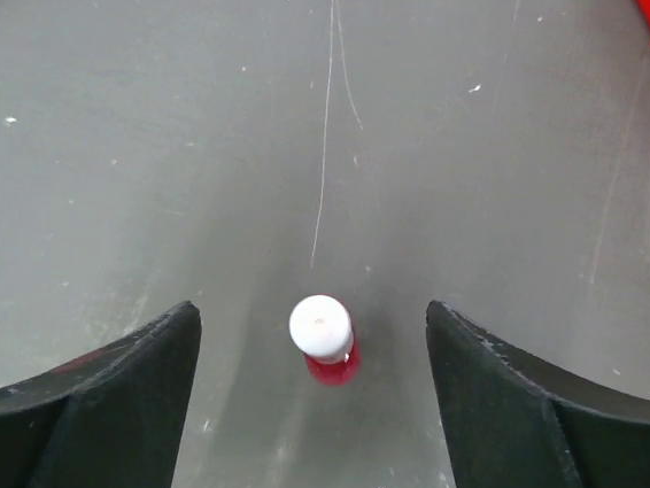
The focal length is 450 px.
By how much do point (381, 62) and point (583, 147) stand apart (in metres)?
0.107

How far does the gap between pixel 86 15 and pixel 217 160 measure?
12.2cm

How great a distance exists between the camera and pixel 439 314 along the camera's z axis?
134 millimetres

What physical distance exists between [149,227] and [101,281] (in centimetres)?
3.3

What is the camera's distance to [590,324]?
19.0 cm

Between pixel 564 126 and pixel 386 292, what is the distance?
11.9 centimetres

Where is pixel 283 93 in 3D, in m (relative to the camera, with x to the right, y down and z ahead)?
(-0.021, -0.076, 0.230)

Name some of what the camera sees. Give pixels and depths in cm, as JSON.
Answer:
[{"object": "small red polish bottle", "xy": [326, 339], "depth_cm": 10.8}]

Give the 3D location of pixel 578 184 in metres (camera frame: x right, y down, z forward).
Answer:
(0.118, -0.028, 0.207)

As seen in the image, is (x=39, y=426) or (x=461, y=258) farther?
(x=461, y=258)

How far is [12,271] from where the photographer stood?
211mm

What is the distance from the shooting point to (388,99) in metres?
0.225

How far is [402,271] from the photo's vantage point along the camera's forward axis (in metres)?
0.201

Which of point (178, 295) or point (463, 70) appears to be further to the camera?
point (463, 70)

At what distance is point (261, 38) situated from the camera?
0.787 feet

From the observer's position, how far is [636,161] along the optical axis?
8.22 inches

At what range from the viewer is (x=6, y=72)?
242mm

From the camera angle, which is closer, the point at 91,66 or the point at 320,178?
the point at 320,178
